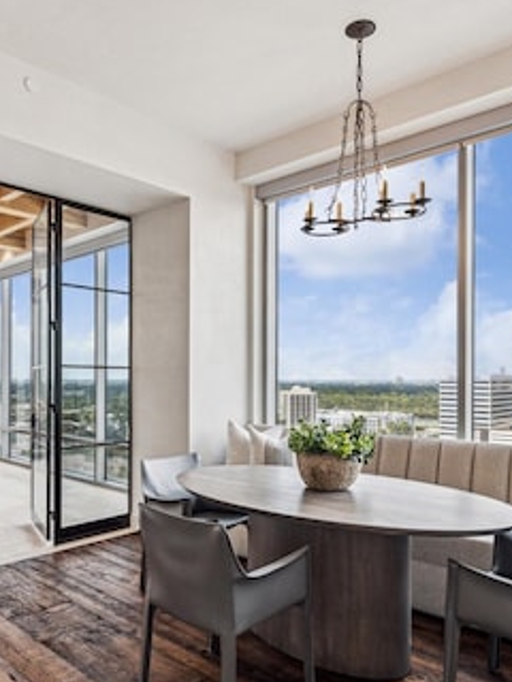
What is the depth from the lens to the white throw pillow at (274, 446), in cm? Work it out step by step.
Edges: (251, 454), (293, 454)
Real size across the view ≈ 29.2 cm
Size in the image = 293 - 251 = 42 px
Focal length ≈ 570 px
Depth = focal length × real size / size in the image = 570 × 29.2 / 42 = 396.3 cm
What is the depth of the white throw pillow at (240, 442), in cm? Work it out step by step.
Edges: (234, 420), (234, 464)
Real size across the view ≈ 32.1 cm
Size in the image = 464 - 420 = 44 px
Depth = focal length × real size / size in the image = 570 × 32.1 / 44 = 415.8 cm
